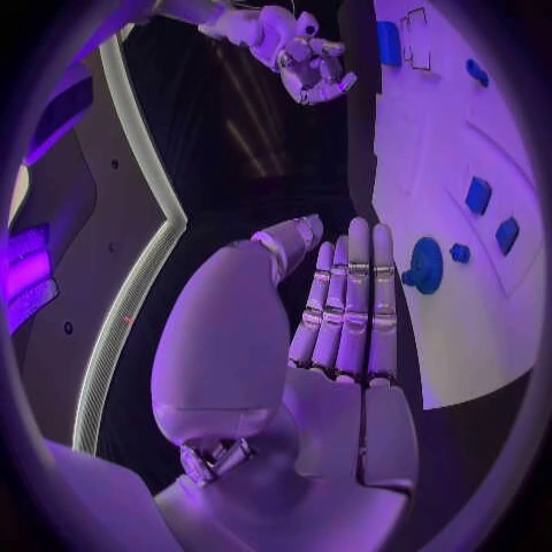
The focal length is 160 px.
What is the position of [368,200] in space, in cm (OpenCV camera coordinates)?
(25.5, -17.0, 37.7)

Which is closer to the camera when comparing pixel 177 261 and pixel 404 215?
pixel 404 215

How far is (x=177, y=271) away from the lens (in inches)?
45.43

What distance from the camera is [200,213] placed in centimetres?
148.2

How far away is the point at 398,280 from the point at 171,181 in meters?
1.862

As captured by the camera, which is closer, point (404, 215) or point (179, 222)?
point (404, 215)

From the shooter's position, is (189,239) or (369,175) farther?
(189,239)

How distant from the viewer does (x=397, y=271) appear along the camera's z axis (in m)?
0.252

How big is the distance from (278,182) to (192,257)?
2.749ft

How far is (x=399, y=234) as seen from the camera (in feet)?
0.749

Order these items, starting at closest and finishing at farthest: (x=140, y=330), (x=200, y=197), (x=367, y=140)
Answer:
(x=367, y=140) < (x=140, y=330) < (x=200, y=197)

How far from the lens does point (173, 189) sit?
1.285 metres

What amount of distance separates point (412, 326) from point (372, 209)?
0.878ft

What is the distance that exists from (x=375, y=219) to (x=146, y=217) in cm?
164.5

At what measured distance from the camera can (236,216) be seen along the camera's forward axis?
1.237 m

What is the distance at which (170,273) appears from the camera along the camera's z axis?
1174 millimetres

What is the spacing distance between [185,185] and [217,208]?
42.6cm

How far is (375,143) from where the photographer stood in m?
0.252

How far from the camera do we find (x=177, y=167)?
3.932 ft

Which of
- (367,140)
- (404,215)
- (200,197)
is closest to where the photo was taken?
(404,215)

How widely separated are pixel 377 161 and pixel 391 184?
2.92 inches

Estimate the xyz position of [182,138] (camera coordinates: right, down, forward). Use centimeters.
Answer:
(-86.0, -98.3, 102.9)

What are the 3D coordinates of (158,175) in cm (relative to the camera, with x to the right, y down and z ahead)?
(-115.6, -77.2, 111.2)
